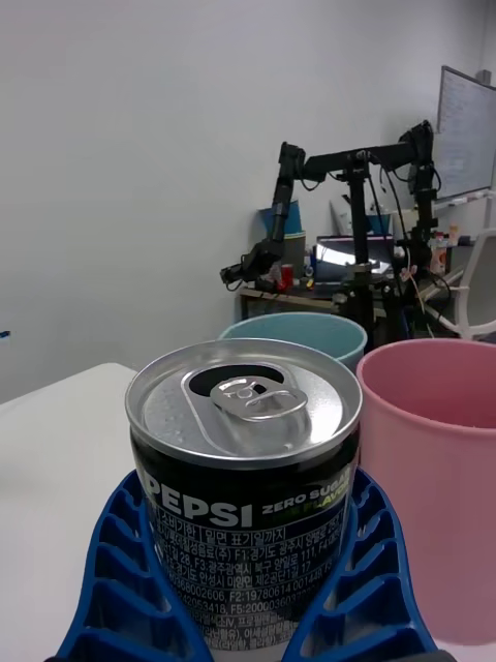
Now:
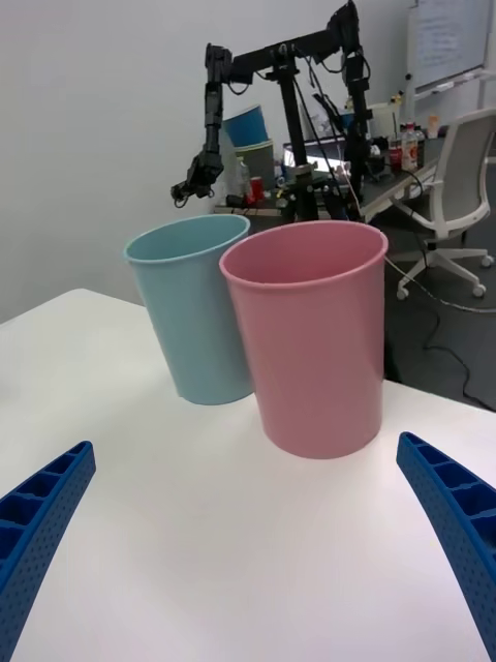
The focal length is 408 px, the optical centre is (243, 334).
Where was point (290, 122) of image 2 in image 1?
[357, 221]
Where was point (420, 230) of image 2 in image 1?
[442, 331]
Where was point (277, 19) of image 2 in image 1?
[316, 128]
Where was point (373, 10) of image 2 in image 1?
[398, 131]
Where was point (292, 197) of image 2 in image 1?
[352, 293]
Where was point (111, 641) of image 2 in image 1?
out of view
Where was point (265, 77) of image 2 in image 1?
[335, 177]
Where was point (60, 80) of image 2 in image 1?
[117, 157]
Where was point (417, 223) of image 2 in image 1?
[442, 326]
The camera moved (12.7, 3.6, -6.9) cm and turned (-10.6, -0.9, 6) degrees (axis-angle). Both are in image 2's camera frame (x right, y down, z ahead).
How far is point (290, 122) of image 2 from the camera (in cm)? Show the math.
In image 1: (357, 221)
Lens distortion: small
Corrected for the turn = (357, 221) rotated by (10.6, 0.9, -6) degrees = (355, 121)
Parallax in x = 355 - 290 = 65 px
Pixels from centre = 355 - 243 = 112 px
Depth = (focal length * move right - pixels from centre * move ahead) / parallax = (408 * 12.7 - 112 * (-6.9)) / 65 = (5181.6 - (-772.8)) / 65 = 5954.4 / 65 = 91.6 cm
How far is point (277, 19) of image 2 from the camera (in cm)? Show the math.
In image 1: (316, 128)
Lens distortion: too large to triangulate
Estimated depth: about 212.1 cm
